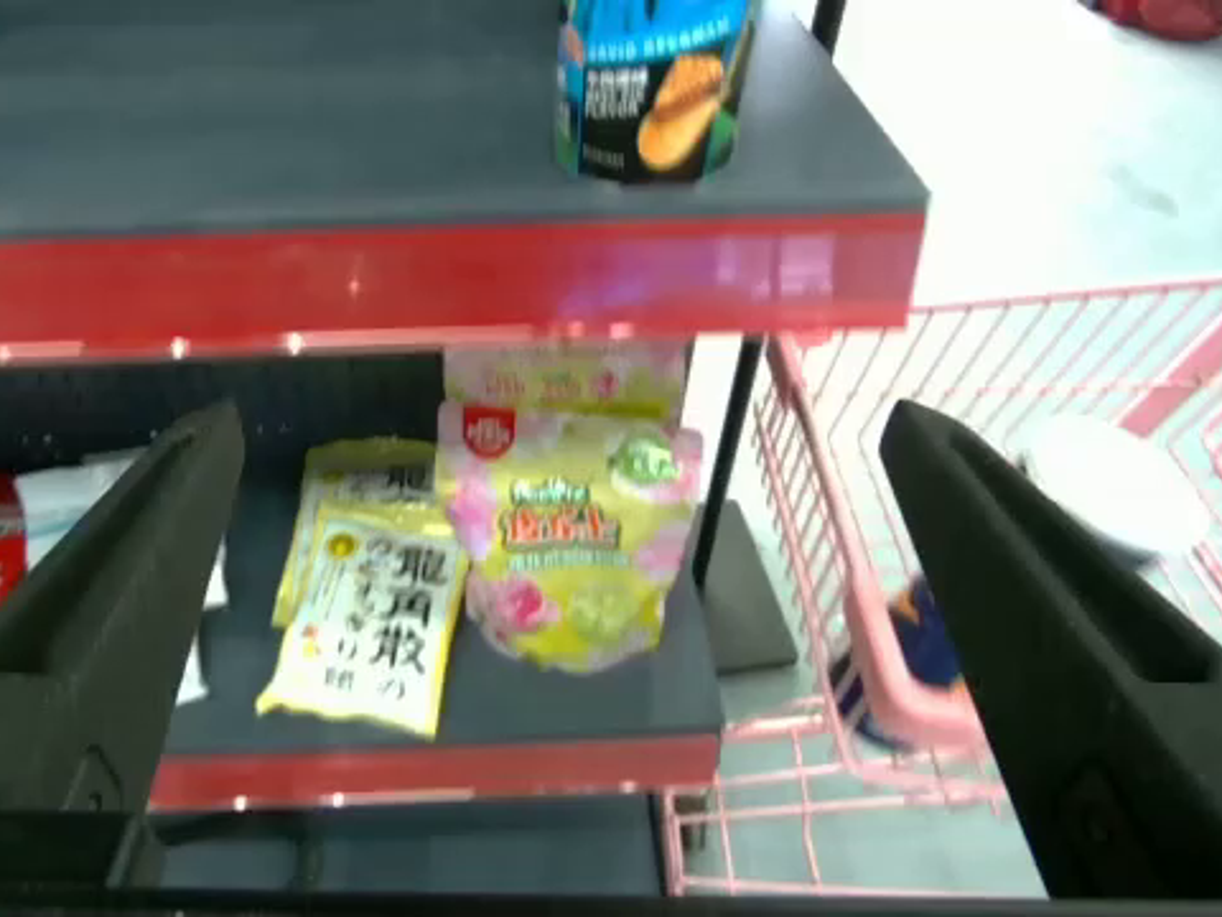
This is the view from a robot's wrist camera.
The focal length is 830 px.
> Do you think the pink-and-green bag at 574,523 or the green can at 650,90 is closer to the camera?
green can
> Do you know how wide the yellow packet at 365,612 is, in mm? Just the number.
118
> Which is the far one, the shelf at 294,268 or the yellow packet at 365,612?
yellow packet
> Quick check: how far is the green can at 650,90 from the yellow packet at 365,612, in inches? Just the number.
18.3
